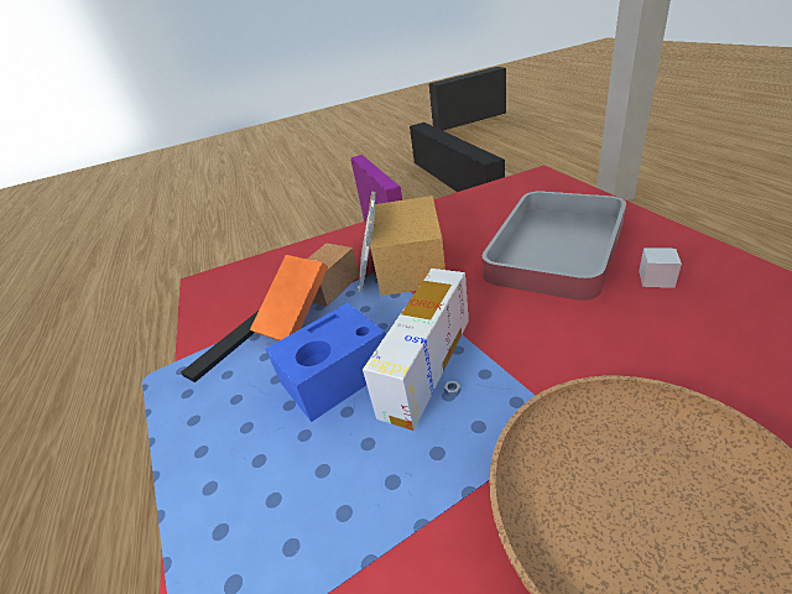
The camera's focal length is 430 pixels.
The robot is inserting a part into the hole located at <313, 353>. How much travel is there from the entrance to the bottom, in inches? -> 0.6 in
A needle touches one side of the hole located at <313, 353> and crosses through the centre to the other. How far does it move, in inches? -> 1.3 in
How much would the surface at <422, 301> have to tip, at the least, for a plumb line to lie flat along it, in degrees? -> 90°
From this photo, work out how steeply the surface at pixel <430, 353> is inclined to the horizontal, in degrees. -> 90°
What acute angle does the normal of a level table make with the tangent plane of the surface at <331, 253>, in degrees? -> 90°
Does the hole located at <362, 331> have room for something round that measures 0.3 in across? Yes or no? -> Yes
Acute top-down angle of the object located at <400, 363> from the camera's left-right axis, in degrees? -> 64°
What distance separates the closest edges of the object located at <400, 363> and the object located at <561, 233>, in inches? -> 2.9 in
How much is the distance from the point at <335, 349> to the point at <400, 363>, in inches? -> 3.0 in
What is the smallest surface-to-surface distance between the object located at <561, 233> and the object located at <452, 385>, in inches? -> 6.4 in
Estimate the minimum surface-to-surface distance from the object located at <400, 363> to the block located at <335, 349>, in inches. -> 0.5 in
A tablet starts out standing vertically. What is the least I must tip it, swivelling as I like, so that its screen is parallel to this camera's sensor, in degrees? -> 36°
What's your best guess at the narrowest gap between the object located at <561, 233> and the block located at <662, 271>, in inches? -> 1.2 in
